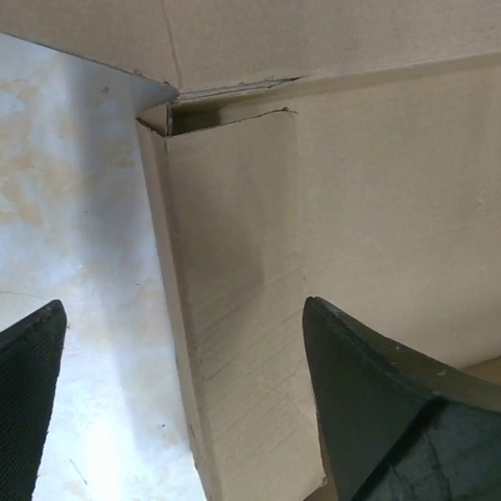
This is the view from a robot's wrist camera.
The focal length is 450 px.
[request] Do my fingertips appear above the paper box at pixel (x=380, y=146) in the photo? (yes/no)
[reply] No.
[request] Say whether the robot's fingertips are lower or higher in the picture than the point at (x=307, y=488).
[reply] Higher.
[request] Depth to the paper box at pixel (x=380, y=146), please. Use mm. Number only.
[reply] 214
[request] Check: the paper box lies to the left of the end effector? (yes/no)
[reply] No.
